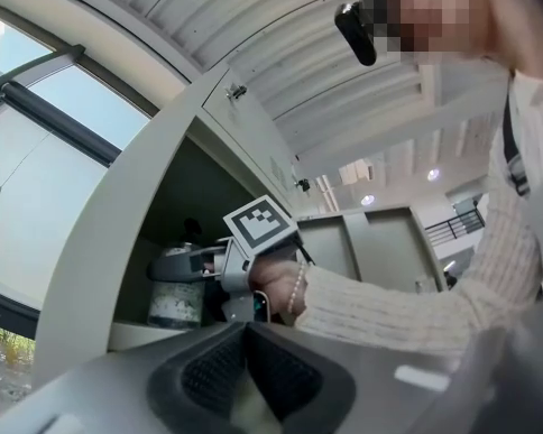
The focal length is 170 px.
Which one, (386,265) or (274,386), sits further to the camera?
(386,265)

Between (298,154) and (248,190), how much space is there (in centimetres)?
178.8

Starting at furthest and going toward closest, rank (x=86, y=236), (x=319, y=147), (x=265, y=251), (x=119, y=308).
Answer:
(x=319, y=147) > (x=119, y=308) > (x=265, y=251) > (x=86, y=236)

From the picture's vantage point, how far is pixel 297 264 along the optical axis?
0.638 ft

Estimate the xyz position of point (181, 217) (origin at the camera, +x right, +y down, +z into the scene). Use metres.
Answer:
(-0.199, -0.004, 0.342)

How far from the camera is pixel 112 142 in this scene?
0.66 m

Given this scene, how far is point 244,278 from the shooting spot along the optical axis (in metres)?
0.16

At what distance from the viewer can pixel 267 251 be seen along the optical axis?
189 millimetres

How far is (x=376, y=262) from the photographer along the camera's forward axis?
0.854ft

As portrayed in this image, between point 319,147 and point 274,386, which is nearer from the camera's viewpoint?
point 274,386

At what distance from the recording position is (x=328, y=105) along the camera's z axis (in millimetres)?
1493

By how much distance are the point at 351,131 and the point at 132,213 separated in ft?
6.70

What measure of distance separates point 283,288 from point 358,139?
1.93 m

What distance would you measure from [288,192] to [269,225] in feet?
0.68

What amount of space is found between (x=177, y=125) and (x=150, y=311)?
0.700ft

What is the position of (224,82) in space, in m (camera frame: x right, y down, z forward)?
(-0.088, -0.296, 0.314)

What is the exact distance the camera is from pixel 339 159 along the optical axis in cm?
174.7

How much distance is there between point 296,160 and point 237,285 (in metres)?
0.63

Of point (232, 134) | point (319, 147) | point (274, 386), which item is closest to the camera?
point (274, 386)

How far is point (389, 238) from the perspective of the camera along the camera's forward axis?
0.956 ft

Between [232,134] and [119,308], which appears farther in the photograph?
[119,308]

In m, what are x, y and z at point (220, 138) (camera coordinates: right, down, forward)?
(-0.060, -0.099, 0.196)

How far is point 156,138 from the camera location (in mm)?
105
